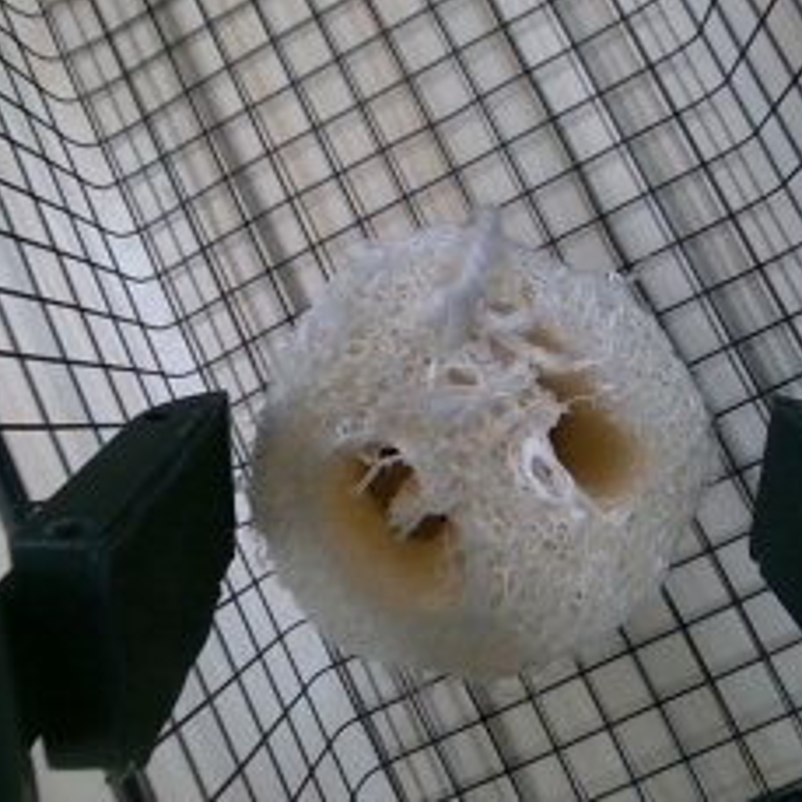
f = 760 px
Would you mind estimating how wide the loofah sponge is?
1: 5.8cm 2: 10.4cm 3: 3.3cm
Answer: 1
